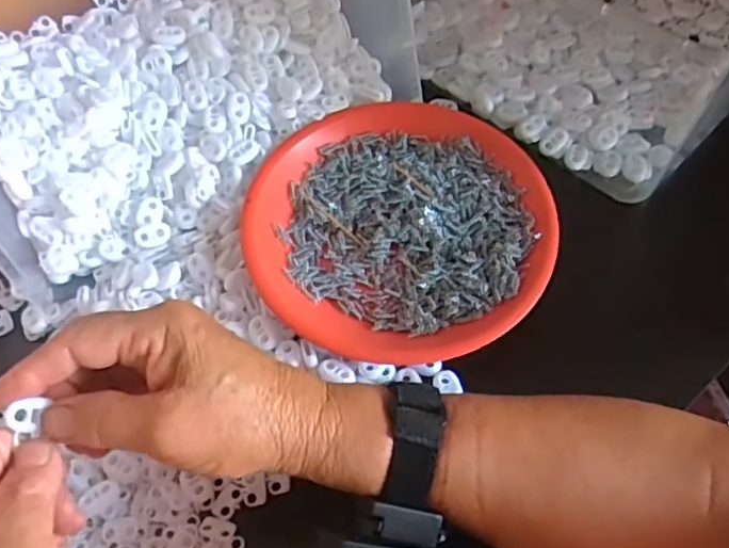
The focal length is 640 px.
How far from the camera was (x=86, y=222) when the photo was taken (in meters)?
0.421

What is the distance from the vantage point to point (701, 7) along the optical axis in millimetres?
521

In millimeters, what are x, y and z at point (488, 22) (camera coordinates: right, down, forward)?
(100, -203, 523)

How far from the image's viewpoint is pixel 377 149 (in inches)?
17.76

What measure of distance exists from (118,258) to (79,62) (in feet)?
0.452

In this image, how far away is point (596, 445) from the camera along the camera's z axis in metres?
0.280

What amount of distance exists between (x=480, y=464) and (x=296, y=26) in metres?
0.344

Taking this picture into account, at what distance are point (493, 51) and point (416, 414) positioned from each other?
13.07 inches

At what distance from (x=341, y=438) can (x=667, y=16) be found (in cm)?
44.8

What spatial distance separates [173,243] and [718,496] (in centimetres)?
33.6

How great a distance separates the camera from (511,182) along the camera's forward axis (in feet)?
1.400

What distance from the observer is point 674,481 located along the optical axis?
0.269m

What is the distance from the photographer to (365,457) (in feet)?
0.906

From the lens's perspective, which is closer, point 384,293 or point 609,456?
point 609,456

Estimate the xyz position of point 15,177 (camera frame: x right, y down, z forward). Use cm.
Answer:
(-22.5, -6.2, 41.8)

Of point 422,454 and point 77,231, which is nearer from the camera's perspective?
point 422,454

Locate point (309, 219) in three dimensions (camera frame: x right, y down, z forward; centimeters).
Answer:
(-3.7, -3.7, 42.9)

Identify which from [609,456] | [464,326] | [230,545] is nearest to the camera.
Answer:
[609,456]

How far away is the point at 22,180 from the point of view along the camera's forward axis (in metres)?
0.419

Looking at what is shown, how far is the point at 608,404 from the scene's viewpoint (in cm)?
29.5

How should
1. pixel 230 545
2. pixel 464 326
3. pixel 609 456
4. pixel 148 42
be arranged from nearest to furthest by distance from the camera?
pixel 609 456, pixel 230 545, pixel 464 326, pixel 148 42

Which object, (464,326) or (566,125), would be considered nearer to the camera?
(464,326)

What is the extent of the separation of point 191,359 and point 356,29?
30.2cm
